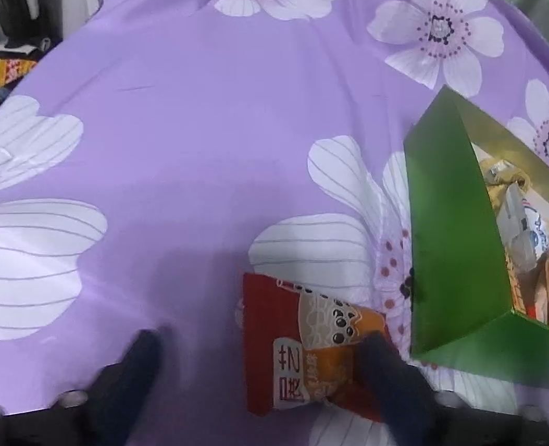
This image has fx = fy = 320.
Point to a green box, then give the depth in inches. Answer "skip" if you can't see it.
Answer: (446, 268), 6 in
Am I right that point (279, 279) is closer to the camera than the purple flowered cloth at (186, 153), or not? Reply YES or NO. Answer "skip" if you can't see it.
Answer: YES.
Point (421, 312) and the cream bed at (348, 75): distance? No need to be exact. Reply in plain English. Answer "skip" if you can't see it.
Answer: skip
